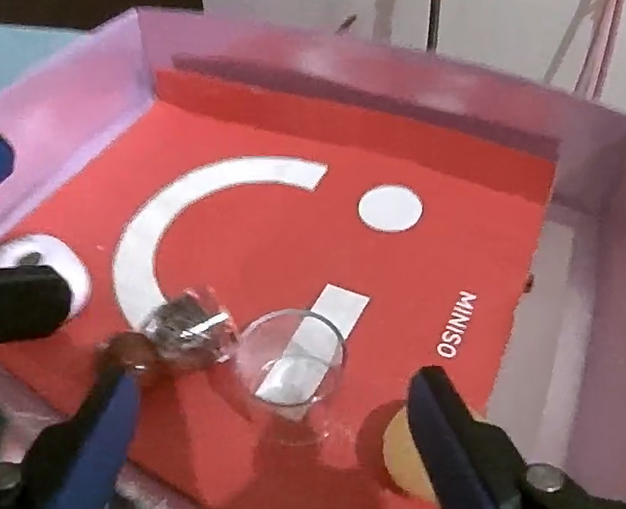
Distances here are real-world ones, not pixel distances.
distance from the spot at pixel (394,201) to the spot at pixel (108,107) is roughly 19 cm
The actual distance between the spot at pixel (372,294) and the spot at pixel (16,205) is close to 21 cm.
Of the spot at pixel (372,294) and the spot at pixel (279,57), the lower depth value goes to the spot at pixel (372,294).
Seen from the camera, the spot at pixel (394,201) lies at a depth of 27 cm.
The additional distance from the camera to the spot at pixel (102,208), beyond the spot at pixel (404,356), is 6 cm.
As for the spot at pixel (108,107) and the spot at pixel (16,205), the farther away is the spot at pixel (108,107).
The segment joining the spot at pixel (404,356) and the spot at pixel (102,208) has a length of 18 cm.
